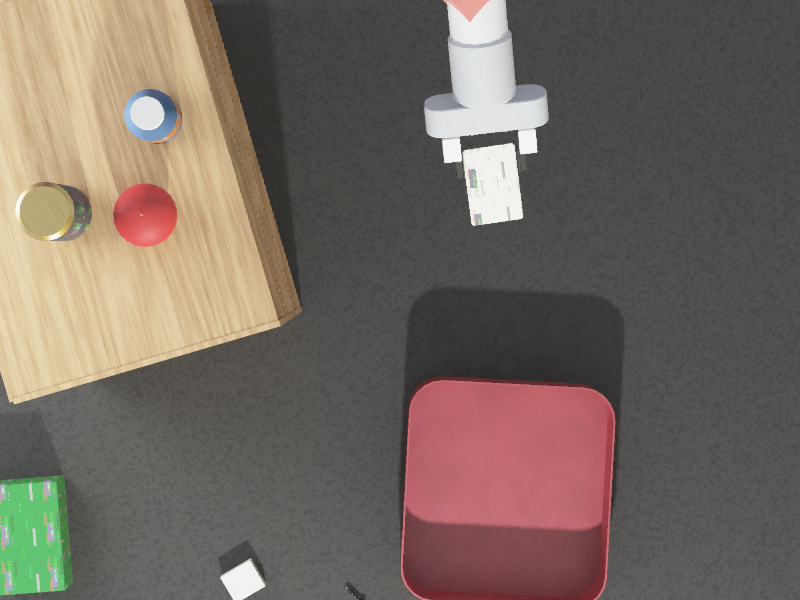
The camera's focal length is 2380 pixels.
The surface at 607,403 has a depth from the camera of 2.8 metres.
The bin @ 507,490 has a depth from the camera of 2.8 metres.
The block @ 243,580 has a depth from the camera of 2.8 metres.
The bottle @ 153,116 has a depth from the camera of 2.2 metres.
